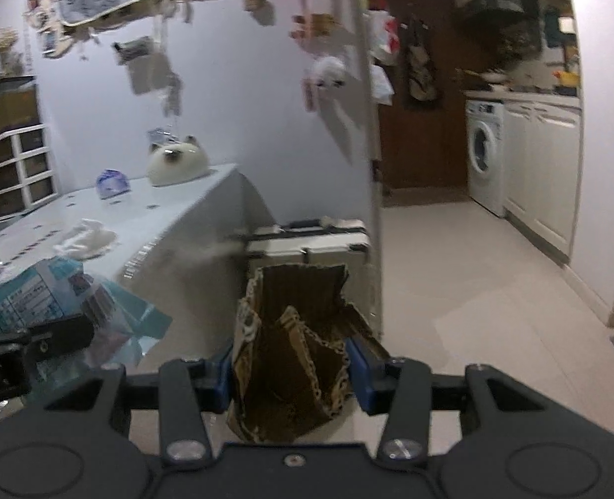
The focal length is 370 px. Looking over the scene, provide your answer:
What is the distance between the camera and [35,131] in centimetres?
103.4

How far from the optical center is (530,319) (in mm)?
1373

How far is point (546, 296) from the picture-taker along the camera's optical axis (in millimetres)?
1503

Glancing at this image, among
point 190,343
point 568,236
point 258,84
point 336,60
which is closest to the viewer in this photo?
point 190,343

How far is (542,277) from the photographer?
1665 mm

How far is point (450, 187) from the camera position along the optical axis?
3.191m

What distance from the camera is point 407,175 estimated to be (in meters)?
3.200

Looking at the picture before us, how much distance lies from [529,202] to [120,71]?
87.58 inches

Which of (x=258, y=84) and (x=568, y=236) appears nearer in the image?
(x=258, y=84)

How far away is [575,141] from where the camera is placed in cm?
138.2

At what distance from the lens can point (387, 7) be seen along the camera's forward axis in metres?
2.635

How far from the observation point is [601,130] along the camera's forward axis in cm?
115.2

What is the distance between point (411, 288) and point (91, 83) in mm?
1651

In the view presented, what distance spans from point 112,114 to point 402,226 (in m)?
2.001

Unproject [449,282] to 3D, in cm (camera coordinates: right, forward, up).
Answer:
(71.9, 176.5, -16.4)

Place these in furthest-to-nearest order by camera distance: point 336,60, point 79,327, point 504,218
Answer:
1. point 504,218
2. point 336,60
3. point 79,327

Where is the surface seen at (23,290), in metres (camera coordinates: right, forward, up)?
(-0.144, 0.147, -0.020)

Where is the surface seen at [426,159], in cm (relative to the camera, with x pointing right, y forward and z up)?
(107.1, 312.0, 79.9)

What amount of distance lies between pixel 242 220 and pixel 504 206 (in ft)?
6.782

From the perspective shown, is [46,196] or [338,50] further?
[46,196]

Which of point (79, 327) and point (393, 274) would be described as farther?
point (393, 274)

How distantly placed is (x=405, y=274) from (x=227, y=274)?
124.4 cm

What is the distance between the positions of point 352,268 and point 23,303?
886mm
